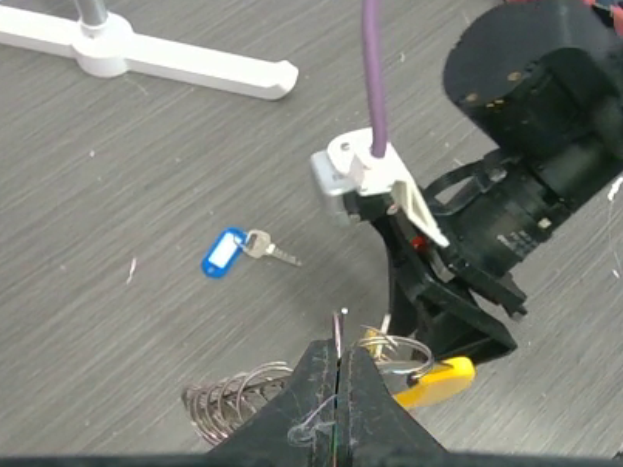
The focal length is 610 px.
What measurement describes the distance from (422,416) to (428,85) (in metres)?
0.33

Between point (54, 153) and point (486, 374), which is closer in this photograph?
point (486, 374)

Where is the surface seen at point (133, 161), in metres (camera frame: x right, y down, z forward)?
(-0.158, -0.063, 0.555)

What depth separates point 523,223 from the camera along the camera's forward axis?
1.086 ft

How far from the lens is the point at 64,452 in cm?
43.7

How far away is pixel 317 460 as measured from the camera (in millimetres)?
76

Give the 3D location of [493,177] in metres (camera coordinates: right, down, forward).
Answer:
(0.102, -0.031, 0.337)

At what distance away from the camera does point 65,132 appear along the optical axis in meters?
0.57

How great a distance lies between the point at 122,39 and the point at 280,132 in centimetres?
16.9

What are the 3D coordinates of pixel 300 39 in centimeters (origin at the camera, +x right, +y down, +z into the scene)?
(-1.0, -19.5, 63.2)

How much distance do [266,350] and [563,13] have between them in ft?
1.05

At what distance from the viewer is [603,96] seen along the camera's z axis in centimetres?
27.6

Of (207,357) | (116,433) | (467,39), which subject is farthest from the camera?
(207,357)

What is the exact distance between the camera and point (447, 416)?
1.506 ft

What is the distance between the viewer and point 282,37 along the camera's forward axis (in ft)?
2.07

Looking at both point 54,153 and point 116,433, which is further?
point 54,153

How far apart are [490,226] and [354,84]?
0.31m

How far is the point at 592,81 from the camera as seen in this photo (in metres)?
0.27

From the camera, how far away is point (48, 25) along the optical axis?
59.5 cm

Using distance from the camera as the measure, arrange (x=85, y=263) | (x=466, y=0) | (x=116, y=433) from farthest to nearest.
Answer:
(x=466, y=0)
(x=85, y=263)
(x=116, y=433)

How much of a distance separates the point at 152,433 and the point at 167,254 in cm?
14.8

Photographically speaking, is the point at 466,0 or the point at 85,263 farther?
the point at 466,0

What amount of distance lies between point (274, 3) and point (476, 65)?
41.6cm
